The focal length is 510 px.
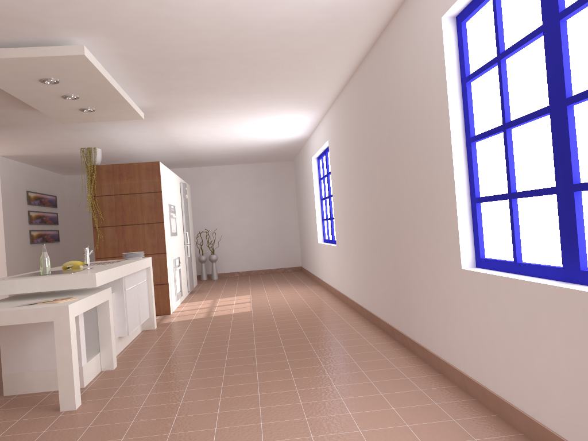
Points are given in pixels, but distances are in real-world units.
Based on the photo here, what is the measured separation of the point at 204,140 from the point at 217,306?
273cm

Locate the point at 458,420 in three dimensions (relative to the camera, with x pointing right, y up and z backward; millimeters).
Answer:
(815, -991, -2522)

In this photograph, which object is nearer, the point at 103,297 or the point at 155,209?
the point at 103,297

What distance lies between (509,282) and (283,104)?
431 centimetres

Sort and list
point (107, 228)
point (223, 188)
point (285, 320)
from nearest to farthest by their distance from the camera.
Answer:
1. point (285, 320)
2. point (107, 228)
3. point (223, 188)

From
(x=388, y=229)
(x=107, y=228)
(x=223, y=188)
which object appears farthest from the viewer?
(x=223, y=188)

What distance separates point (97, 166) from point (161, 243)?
4.19ft

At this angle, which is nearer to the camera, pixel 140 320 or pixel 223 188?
pixel 140 320

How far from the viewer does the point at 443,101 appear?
9.69 ft

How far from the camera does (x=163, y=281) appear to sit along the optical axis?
21.7ft

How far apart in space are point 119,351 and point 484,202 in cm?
344

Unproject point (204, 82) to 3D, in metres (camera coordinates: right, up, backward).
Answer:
(-0.89, 1.36, -5.02)

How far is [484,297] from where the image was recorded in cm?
262

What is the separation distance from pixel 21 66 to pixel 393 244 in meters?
3.17

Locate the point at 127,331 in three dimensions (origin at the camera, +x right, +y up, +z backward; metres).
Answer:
(-1.50, -1.00, -4.60)

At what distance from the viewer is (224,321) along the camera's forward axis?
5.81 meters

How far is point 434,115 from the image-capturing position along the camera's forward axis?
3.11m

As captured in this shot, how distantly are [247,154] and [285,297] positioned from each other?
12.2ft

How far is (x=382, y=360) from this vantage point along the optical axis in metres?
3.71

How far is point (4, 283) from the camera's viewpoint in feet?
11.7

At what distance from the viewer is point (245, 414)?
2.82 metres

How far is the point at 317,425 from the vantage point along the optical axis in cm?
259

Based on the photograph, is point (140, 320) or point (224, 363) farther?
point (140, 320)
